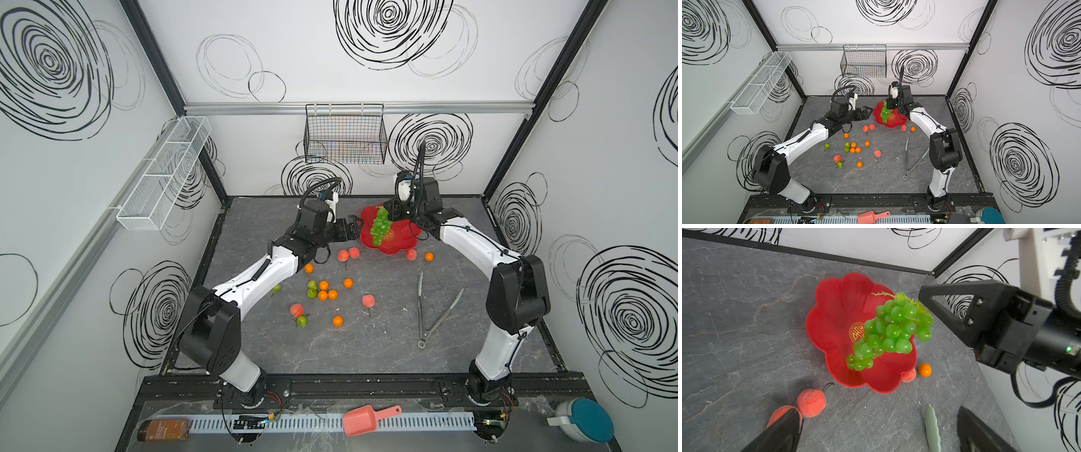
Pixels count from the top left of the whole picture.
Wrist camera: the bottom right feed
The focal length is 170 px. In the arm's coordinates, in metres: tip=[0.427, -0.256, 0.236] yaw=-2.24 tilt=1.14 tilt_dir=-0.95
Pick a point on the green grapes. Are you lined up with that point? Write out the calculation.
Green grapes: at (890, 333)
Where the gripper would land if lowered straight down: (799, 432)
Offset right in the image ≈ 0.050 m
Offset up in the image ≈ 0.090 m
Image right, in the arm's axes = (cos(yaw), sin(yaw)) = (cos(-2.24), sin(-2.24)) = (-0.620, -0.784)
Image up, in the arm's axes = (-sin(yaw), cos(yaw)) = (0.784, -0.620)
Move = offset right * image right + offset up * image up = 0.050 * (-0.620, -0.784) + 0.090 * (0.784, -0.620) = (0.040, -0.095) m
Goal = tip + move = (0.427, -0.256) + (0.040, -0.095) = (0.467, -0.351) m
Length of the move = sqrt(0.040^2 + (-0.095)^2) = 0.103 m
Lined up (within 0.02 m)? 0.103 >= 0.02, so no
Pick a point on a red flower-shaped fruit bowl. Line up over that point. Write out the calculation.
Red flower-shaped fruit bowl: at (838, 311)
Where the gripper would land if lowered straight down: (799, 432)
Offset right in the image ≈ 0.030 m
Offset up in the image ≈ 0.219 m
Image right, in the arm's axes = (cos(yaw), sin(yaw)) = (cos(-2.24), sin(-2.24)) = (-0.620, -0.784)
Image up, in the arm's axes = (-sin(yaw), cos(yaw)) = (0.784, -0.620)
Move = offset right * image right + offset up * image up = 0.030 * (-0.620, -0.784) + 0.219 * (0.784, -0.620) = (0.153, -0.159) m
Goal = tip + move = (0.427, -0.256) + (0.153, -0.159) = (0.580, -0.415) m
Length of the move = sqrt(0.153^2 + (-0.159)^2) = 0.221 m
Already lined up (within 0.02 m)? 0.221 >= 0.02, so no
